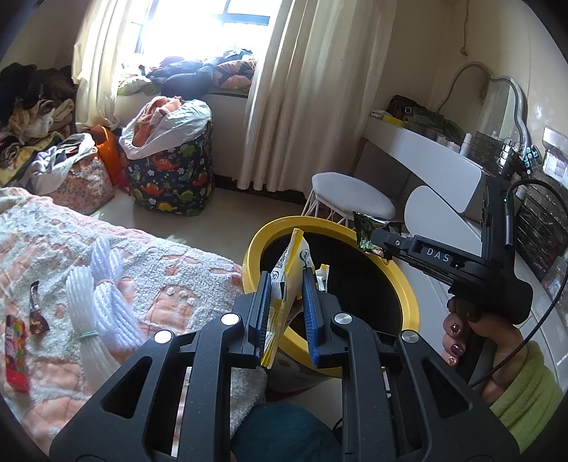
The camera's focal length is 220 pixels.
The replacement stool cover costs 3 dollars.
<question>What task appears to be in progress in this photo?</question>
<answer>A piece of rubbish appears to be being placed into a bin.</answer>
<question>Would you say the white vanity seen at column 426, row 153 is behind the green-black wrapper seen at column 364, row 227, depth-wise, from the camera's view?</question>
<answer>yes</answer>
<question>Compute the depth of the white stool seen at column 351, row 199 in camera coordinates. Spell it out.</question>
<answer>seventy-five centimetres</answer>
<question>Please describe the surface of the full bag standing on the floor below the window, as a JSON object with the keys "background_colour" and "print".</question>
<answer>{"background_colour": "black", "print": "multicoloured"}</answer>
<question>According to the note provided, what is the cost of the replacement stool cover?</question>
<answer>3 dollars</answer>
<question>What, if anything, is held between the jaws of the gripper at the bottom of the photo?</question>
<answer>A white and yellow wrapper</answer>
